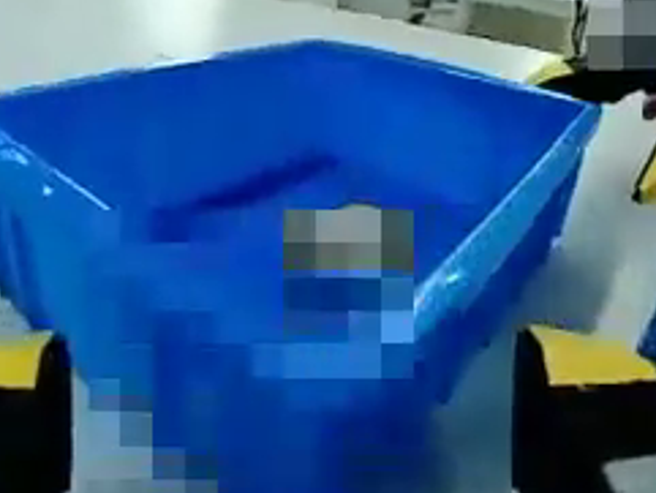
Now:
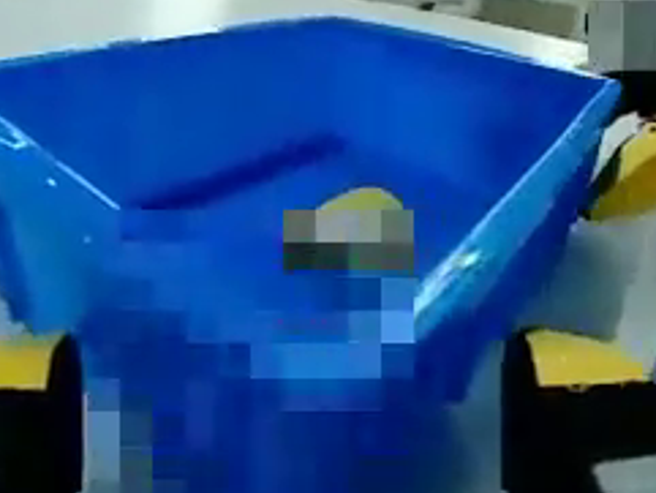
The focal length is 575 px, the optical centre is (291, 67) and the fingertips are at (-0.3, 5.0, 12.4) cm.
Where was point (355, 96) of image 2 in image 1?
[349, 117]
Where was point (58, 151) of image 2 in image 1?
[71, 171]
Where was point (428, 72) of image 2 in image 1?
[419, 94]
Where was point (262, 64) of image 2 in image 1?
[259, 87]
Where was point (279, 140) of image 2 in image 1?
[277, 157]
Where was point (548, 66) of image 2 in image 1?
[531, 91]
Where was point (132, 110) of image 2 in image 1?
[138, 132]
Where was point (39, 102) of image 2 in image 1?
[52, 126]
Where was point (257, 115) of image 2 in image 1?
[253, 137]
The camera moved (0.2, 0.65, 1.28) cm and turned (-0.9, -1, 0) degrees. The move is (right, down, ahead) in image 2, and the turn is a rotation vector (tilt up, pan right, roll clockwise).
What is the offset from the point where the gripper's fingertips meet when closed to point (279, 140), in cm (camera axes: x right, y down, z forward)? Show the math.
Match in image 1: (277, 157)
Lens distortion: small
Corrected for the turn = (277, 157) rotated by (0.9, 1, 0) degrees = (287, 148)
Parallax in x = 287 - 279 = 8 px, too small to triangulate
Estimated depth ≈ 29.9 cm
Right of the camera = (x - centre x) × depth / focal length = (279 - 291) × 29.9 / 575 = -0.6 cm
Down from the camera = (y - centre y) × depth / focal length = (140 - 67) × 29.9 / 575 = 3.8 cm
Offset = (right, down, depth) - fingertips = (-0.6, 3.8, 29.9) - (-0.3, 5.0, 12.4) = (-0.3, -1.2, 17.5) cm
Between the fingers? no
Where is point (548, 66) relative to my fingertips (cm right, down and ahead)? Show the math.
Match in image 1: (531, 91)
Lens distortion: too large to triangulate
Estimated depth ≈ 24.5 cm
Right of the camera ≈ 11.8 cm
Down from the camera ≈ -0.1 cm
Offset = (right, down, depth) - fingertips = (11.8, -0.1, 24.5) - (-0.3, 5.0, 12.4) = (12.1, -5.1, 12.1) cm
Between the fingers? no
